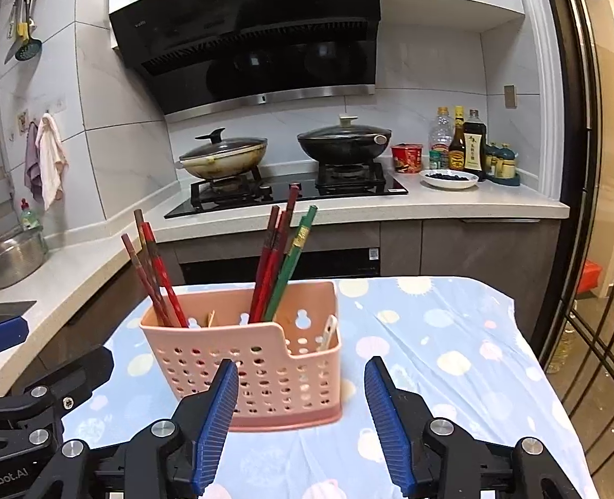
* **the spot at pixel column 396, row 193/the spot at pixel column 532, row 424 farther from lens:** the spot at pixel column 396, row 193
* **the spot at pixel column 458, row 212 depth estimate:** 31.6 in
* **the spot at pixel column 92, row 466 distance from lens:** 2.1 in
* **the spot at pixel column 331, row 112 camera distance:** 49.8 in
* **the spot at pixel column 339, row 217 depth value:** 32.7 in
* **the spot at pixel column 99, row 167 depth estimate:** 32.8 in
